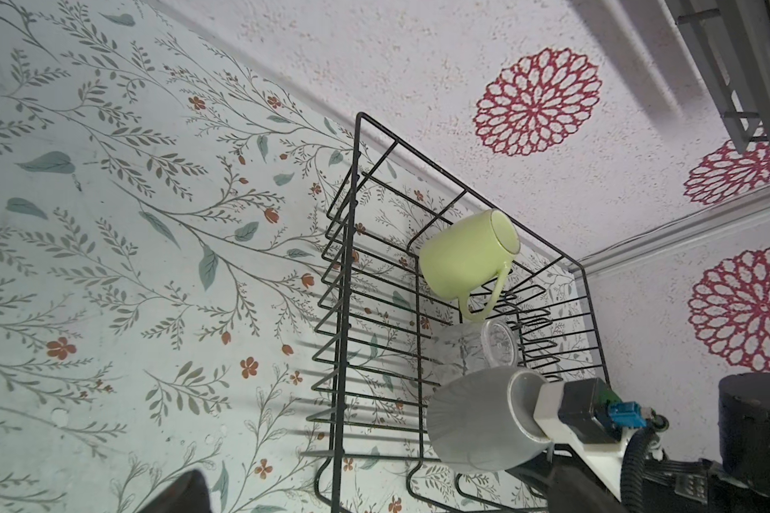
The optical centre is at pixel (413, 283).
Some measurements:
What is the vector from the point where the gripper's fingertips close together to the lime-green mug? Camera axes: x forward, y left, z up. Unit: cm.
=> (31.6, -8.7, 8.2)
